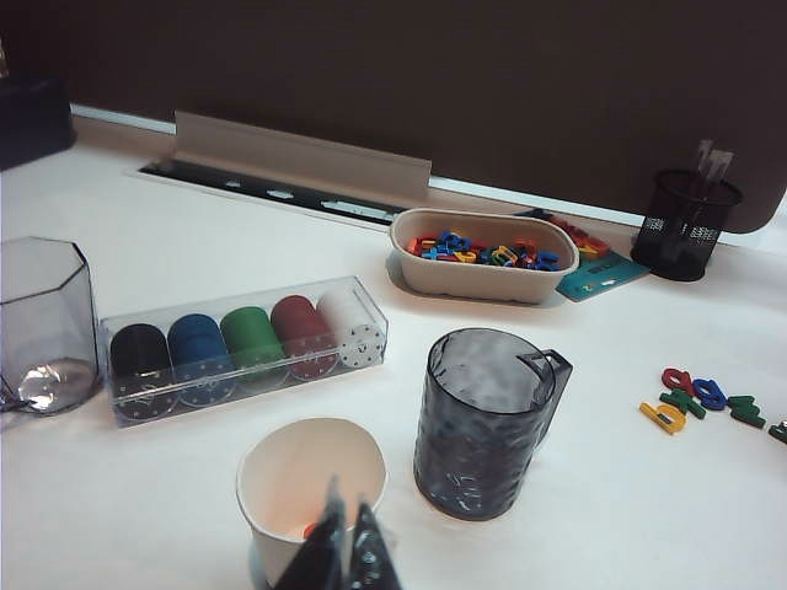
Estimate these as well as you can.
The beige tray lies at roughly fifty-four centimetres from the camera.
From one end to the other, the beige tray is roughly eighteen centimetres.
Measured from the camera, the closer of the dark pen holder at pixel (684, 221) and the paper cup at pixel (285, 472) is the paper cup.
